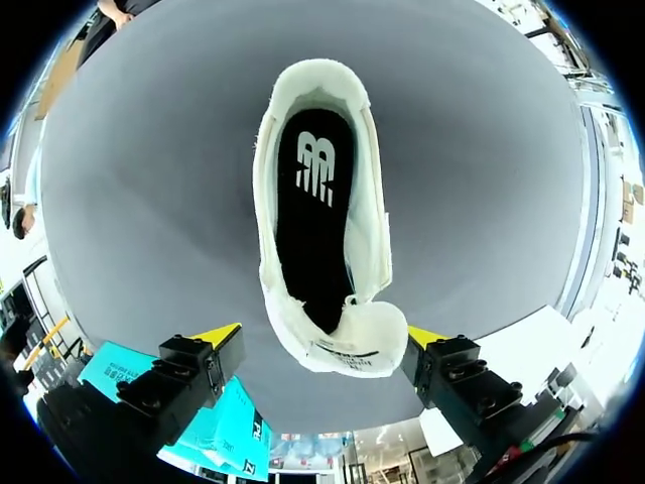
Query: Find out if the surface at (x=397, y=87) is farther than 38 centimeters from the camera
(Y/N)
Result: N
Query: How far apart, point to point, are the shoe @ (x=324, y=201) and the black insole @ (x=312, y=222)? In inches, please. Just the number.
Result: 0.8
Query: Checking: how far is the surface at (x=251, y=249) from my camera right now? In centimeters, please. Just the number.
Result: 22.0
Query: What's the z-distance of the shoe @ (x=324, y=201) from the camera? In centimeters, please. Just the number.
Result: 16.7
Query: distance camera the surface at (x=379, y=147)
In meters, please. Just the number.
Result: 0.190
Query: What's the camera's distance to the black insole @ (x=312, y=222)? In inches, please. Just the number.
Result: 6.8
